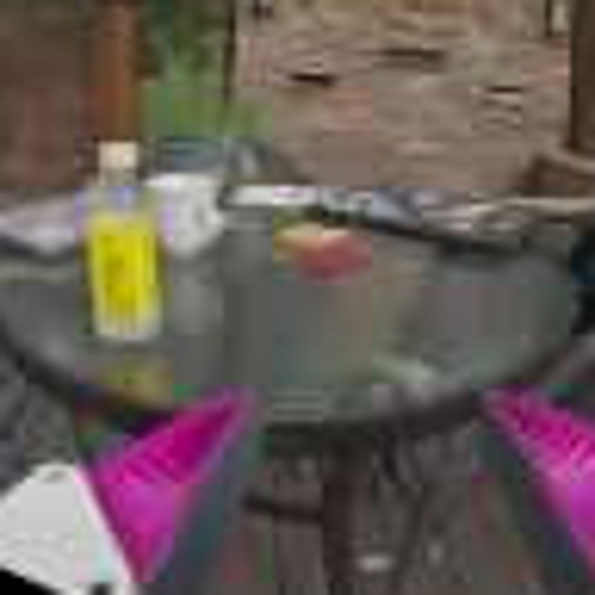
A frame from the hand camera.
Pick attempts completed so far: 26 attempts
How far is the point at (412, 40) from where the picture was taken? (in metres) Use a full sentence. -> Along the camera's viewing axis, the point at (412, 40) is 3.59 metres out.
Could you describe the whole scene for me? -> A round glass-topped table with a dark rim stands on a wooden deck, holding a bottle with a yellow label, a white mug, a flat red disc and various flat items. Behind it are a leafy green plant in a bluish pot and a stone-faced wall. The two magenta and dark grey jaws of a gripper reach in from the bottom of the view.
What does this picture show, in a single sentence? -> It shows an outdoor glass table with a bottle, a mug and assorted flat items on it, seen from behind an open gripper with magenta fingers.
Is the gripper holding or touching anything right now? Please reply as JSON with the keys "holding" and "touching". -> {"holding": null, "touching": null}
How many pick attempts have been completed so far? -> 26 pick attempts have been completed so far.
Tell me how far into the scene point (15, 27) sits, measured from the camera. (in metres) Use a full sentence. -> In camera coordinates, point (15, 27) has a depth of 2.99 metres.
